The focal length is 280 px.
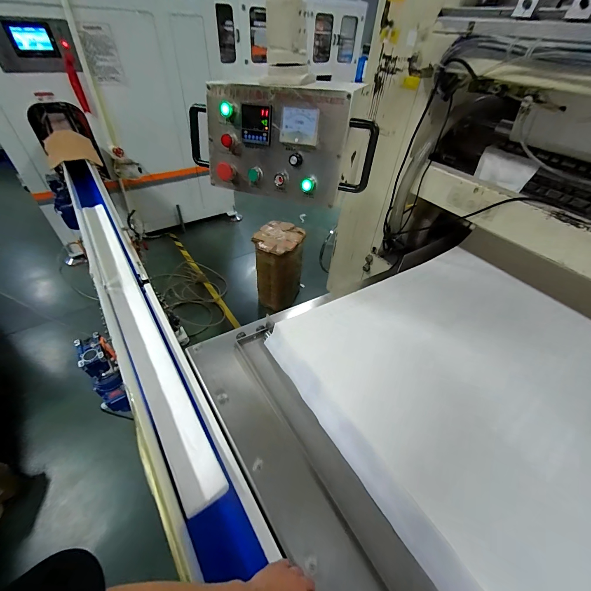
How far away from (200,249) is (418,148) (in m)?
2.222

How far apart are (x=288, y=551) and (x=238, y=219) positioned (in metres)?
2.655

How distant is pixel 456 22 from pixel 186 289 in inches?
75.20

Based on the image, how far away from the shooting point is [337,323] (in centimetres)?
93.1

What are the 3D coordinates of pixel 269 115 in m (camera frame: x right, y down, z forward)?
(-0.056, -0.381, 0.593)

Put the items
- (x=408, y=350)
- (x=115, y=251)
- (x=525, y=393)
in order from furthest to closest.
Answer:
1. (x=115, y=251)
2. (x=408, y=350)
3. (x=525, y=393)

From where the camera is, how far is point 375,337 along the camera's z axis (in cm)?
96.5

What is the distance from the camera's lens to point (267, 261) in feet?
5.747

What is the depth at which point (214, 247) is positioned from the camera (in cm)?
281.9

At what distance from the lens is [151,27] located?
67.92 inches

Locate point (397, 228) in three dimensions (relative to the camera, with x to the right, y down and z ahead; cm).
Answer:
(43.1, -28.6, 118.5)

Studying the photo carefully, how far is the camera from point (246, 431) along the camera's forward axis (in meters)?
0.677

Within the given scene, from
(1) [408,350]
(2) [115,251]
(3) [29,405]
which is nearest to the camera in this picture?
(1) [408,350]

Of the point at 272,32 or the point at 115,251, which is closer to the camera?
the point at 272,32

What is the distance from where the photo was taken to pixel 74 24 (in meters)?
1.496

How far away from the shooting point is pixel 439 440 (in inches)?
32.09

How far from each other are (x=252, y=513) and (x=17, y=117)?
2.415 metres

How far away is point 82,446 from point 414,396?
144.1cm

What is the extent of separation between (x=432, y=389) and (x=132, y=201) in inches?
95.76

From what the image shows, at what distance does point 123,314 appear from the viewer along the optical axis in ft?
2.872

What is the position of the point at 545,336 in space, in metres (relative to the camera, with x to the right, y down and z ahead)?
(0.828, 0.135, 0.923)

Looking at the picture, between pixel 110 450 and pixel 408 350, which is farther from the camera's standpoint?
pixel 110 450

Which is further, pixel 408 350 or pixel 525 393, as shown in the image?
pixel 408 350
